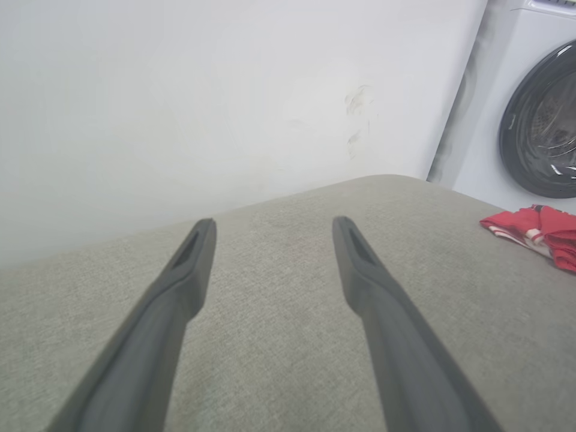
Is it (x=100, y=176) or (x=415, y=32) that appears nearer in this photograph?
(x=100, y=176)

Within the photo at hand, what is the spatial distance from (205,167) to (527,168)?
3.194ft

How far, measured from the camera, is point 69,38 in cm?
32.0

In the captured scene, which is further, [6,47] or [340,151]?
[340,151]

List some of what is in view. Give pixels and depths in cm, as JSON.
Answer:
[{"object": "white wall", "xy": [144, 120], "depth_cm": 40.9}]

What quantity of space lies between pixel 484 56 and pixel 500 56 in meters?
0.056

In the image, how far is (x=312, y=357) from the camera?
18.1 cm

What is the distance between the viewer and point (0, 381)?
0.148 m

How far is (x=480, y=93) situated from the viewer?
85.8 centimetres

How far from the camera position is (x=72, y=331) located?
7.11 inches

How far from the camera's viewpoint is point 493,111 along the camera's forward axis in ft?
2.783

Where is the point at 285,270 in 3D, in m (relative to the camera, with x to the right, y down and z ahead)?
(-0.003, 0.047, 0.253)

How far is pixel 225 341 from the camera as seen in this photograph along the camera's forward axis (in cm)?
18.4

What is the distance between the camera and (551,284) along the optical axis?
11.09 inches

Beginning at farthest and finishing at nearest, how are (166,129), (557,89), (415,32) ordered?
(557,89)
(415,32)
(166,129)

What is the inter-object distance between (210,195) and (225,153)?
8.2 centimetres

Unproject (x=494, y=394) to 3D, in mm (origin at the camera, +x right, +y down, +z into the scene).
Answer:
(123, 106, 172)

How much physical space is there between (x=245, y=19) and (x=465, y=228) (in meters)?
0.442
